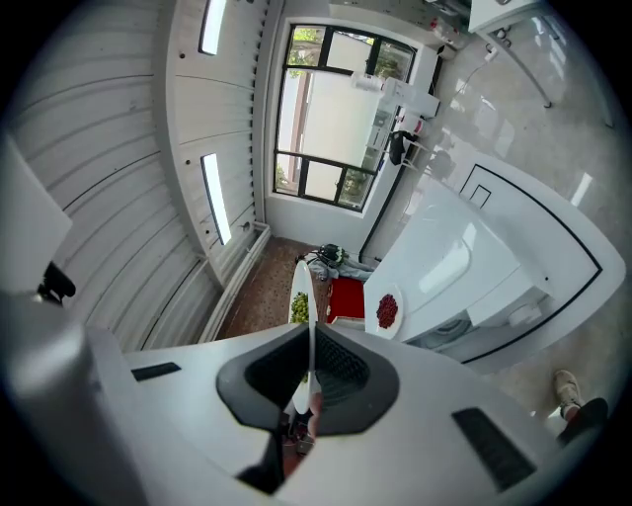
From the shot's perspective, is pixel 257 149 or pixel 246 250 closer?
pixel 257 149

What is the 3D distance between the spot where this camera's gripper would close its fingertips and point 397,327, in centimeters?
29.2

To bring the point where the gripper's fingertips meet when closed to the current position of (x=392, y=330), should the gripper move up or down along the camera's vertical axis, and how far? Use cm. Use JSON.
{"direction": "down", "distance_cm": 13.2}

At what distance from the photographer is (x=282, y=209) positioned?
11.057 ft

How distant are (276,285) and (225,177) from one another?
2178 mm

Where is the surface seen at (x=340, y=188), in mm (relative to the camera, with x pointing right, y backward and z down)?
(536, -3123, -1409)

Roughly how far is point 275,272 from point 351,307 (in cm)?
176.1

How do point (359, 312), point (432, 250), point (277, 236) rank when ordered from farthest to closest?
point (277, 236)
point (359, 312)
point (432, 250)

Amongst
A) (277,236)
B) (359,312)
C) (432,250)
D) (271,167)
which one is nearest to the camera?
(432,250)

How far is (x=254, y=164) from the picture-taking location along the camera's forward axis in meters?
2.636

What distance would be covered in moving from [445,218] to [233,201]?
294.9cm

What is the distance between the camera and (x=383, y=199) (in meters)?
2.839

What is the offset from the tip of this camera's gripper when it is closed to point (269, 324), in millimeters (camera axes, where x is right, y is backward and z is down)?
(-810, -2298, 1214)

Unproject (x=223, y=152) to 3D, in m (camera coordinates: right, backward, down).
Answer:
(-1.357, -1.760, -1.467)

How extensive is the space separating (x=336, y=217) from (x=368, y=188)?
969mm

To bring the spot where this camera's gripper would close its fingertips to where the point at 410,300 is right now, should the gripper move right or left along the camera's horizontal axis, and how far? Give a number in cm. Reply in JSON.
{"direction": "right", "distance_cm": 21.1}

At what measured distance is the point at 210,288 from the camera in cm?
232.5

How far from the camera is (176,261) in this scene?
57.74 inches

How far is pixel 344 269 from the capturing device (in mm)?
2387

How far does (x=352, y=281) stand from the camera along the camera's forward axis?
2.612 metres

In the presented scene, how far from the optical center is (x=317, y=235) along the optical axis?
12.201 ft

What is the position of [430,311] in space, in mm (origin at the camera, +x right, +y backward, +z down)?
(205, -220, 107)

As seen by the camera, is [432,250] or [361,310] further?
[361,310]

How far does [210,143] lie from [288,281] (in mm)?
2723

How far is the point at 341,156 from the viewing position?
105.18 inches

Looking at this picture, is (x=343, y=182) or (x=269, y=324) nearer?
(x=269, y=324)

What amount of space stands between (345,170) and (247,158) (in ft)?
6.392
